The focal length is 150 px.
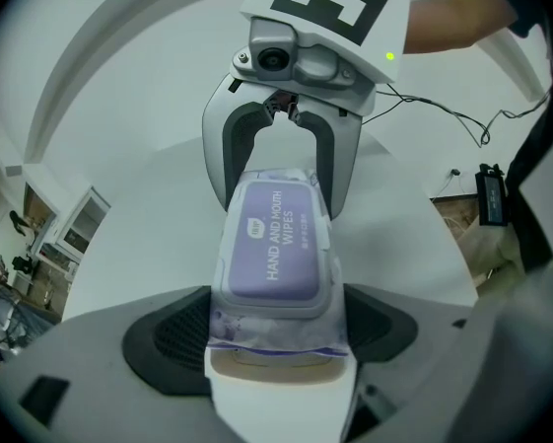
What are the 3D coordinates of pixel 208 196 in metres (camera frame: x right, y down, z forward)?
(-0.165, -0.059, 0.338)

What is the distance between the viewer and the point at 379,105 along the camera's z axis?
51.6 cm

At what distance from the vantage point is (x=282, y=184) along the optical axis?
0.116 m

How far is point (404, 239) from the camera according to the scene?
208 mm

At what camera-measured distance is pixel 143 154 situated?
0.648 m

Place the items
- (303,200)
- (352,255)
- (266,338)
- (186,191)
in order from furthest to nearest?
(186,191) > (352,255) > (303,200) > (266,338)

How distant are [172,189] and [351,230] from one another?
0.481 meters

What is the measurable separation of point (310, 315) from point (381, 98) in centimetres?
89.8

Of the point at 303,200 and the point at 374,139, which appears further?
the point at 374,139

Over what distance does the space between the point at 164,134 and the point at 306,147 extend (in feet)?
2.400

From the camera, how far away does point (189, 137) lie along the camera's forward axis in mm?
623

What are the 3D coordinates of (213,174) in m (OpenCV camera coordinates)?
(-0.051, -0.038, 0.111)

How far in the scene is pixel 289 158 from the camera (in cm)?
37.8

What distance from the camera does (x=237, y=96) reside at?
3.22 inches

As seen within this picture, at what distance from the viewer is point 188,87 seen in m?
0.428

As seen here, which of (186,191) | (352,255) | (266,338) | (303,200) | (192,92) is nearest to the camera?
(266,338)

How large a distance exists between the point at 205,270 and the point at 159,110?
2.565ft

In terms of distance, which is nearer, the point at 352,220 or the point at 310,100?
the point at 310,100

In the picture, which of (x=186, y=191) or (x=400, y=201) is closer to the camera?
(x=400, y=201)

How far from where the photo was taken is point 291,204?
105 millimetres

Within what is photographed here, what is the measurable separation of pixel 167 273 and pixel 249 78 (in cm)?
30.8

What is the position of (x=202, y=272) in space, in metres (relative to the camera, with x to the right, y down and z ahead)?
(-0.122, 0.086, 0.226)

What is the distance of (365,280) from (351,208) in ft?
0.430
